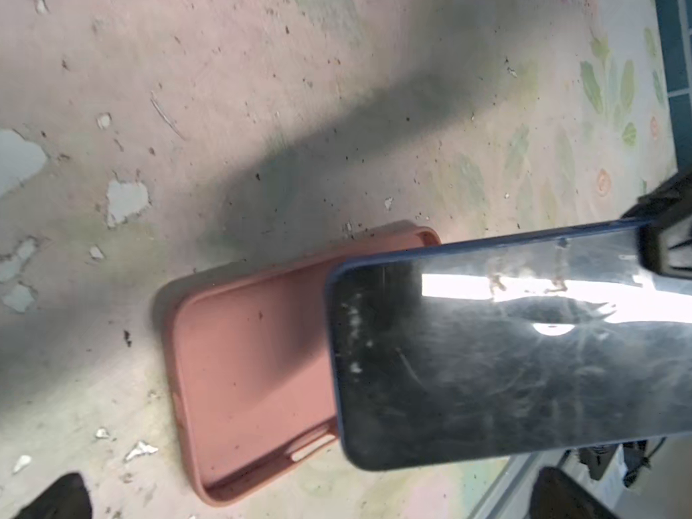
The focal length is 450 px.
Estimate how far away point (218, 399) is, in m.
0.170
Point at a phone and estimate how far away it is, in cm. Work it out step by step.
Pixel: (509, 344)
Opposite edges: (550, 231), (576, 446)
Span in pixels = √((576 - 550)² + (446 - 231)²) = 217 px
Real span ≈ 6.1 cm
Distance = focal length × real span / span in pixels = 450 × 6.1 / 217 = 12.6 cm
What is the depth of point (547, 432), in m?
0.133
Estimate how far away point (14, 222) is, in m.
0.134
